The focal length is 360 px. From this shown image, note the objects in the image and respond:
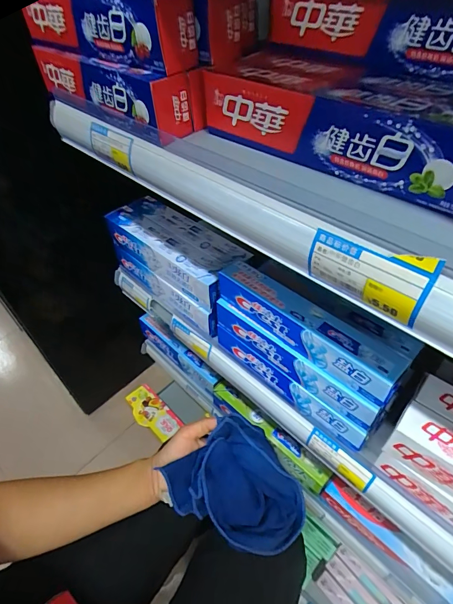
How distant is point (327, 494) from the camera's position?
1.618ft

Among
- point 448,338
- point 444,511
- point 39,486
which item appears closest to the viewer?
point 448,338

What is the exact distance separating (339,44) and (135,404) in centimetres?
76.6

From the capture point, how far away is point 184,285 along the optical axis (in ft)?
1.50

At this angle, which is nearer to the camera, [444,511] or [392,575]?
[444,511]

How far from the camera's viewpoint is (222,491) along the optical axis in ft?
1.44

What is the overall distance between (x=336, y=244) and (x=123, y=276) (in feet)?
1.41

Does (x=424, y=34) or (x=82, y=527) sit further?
(x=82, y=527)

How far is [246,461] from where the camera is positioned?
45.2cm

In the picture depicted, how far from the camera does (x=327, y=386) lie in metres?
0.35

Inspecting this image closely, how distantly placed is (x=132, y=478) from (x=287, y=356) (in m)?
0.26

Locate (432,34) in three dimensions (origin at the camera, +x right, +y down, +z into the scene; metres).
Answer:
(0.132, -0.172, 0.233)

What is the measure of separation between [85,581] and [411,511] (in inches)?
16.38

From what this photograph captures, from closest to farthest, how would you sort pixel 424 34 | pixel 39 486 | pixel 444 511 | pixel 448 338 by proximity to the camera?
1. pixel 448 338
2. pixel 424 34
3. pixel 444 511
4. pixel 39 486

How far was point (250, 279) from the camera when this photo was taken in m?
0.38

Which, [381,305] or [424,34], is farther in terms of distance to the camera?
[424,34]

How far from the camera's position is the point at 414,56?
24.7 cm

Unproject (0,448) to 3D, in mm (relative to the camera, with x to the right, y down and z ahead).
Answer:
(-632, 408, 1015)

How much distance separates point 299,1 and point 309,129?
4.57 inches

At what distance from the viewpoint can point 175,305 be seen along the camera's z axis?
50.1 cm

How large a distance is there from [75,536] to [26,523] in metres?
0.06

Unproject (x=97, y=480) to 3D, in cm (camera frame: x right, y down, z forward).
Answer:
(-15.7, 21.7, 44.2)

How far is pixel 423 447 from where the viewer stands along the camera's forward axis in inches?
11.15
